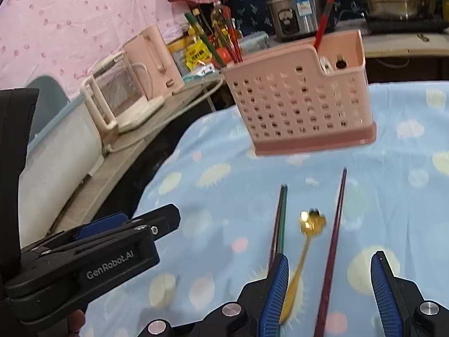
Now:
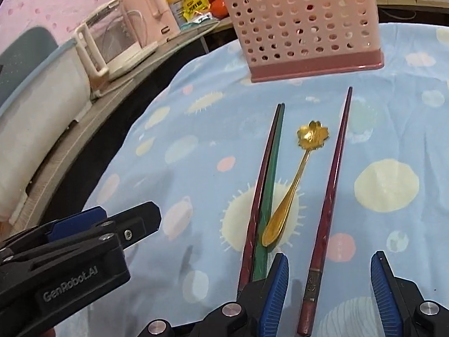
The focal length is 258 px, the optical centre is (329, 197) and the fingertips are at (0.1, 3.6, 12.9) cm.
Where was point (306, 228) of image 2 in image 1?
[309, 308]
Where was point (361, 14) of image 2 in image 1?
[352, 94]
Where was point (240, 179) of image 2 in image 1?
[253, 260]
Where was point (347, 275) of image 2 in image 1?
out of view
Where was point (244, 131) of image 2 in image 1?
[253, 211]
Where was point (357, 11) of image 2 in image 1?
[348, 91]
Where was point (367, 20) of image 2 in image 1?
[358, 99]
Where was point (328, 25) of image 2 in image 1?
[323, 105]
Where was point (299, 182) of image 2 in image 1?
[303, 267]
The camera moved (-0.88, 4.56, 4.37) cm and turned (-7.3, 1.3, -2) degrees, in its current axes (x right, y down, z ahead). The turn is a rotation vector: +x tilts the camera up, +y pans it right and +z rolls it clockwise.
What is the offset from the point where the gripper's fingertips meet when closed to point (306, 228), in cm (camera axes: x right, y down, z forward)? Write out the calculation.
In image 1: (309, 308)
Lens distortion: too large to triangulate
Depth: about 17.0 cm
Right of the camera = (x - centre x) * depth / focal length = (306 - 329) * 17.0 / 258 = -1.5 cm
Down from the camera = (y - centre y) * depth / focal length = (228 - 197) * 17.0 / 258 = 2.0 cm
Offset = (right, down, depth) - fingertips = (-1.5, 2.0, 17.0) - (0.1, 3.6, 12.9) = (-1.6, -1.6, 4.1) cm
Would the fingertips close on that exact spot? no
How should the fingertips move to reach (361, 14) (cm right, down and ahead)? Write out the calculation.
In image 1: (352, 94)
Lens distortion: too large to triangulate
Depth: about 23.7 cm
Right of the camera: about 3.6 cm
Down from the camera: about -20.7 cm
Offset = (right, down, depth) - fingertips = (3.6, -20.7, 23.7) - (0.1, 3.6, 12.9) = (3.5, -24.3, 10.8) cm
Would the fingertips close on that exact spot? no
